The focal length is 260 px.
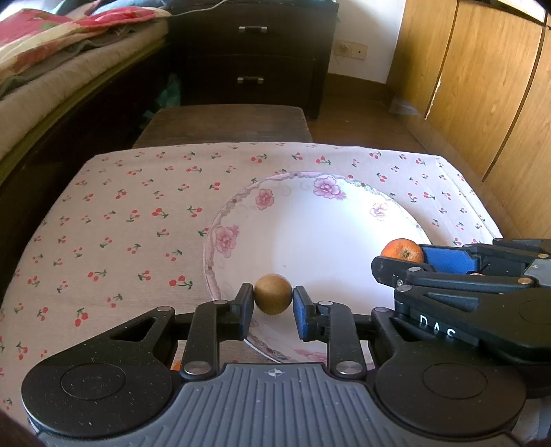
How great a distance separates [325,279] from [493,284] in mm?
135

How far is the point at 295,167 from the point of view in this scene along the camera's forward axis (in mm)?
302

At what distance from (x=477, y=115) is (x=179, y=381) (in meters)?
0.974

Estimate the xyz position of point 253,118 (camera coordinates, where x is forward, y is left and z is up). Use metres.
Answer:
(0.400, 0.036, 0.192)

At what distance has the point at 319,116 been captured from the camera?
989 millimetres

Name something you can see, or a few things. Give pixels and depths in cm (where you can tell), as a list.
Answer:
- dark stool [224, 120]: 39.0 cm
- cherry-print cloth [137, 213]: 23.9 cm
- small round brown fruit [272, 293]: 14.0 cm
- dark nightstand [255, 58]: 73.9 cm
- bed [51, 79]

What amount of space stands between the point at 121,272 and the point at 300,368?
0.623 feet

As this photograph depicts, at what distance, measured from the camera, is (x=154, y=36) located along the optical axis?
1.732ft

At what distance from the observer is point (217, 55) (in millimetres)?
716

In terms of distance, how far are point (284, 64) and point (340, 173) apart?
693 mm

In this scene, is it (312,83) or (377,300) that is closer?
(377,300)

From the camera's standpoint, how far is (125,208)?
9.53 inches

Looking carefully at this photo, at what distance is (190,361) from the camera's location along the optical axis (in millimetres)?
64

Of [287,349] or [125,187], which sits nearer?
[287,349]

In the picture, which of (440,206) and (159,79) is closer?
(440,206)

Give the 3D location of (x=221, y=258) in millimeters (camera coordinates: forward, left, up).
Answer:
(183, 39, -19)

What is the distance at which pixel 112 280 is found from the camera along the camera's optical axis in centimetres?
18.5

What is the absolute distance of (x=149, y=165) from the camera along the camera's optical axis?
295 millimetres
